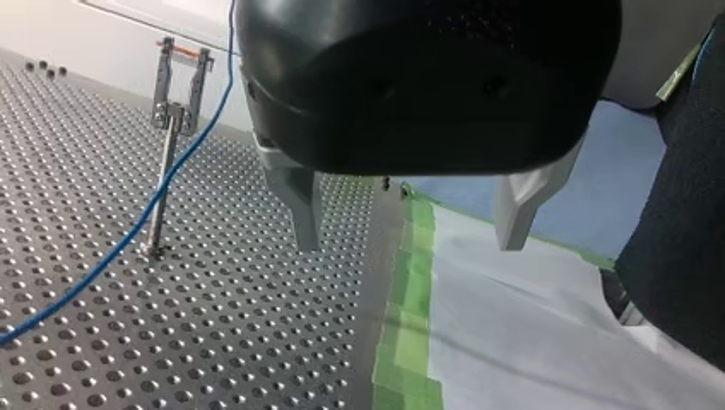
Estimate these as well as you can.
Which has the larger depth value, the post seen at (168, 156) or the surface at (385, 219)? The surface at (385, 219).
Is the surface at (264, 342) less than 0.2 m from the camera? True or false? False.
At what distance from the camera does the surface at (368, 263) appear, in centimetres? ~52.5 cm.
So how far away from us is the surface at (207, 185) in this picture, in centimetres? ~57.1 cm.
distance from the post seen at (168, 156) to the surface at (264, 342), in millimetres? ~156 mm.
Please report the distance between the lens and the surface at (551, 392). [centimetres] ~44.0 cm.
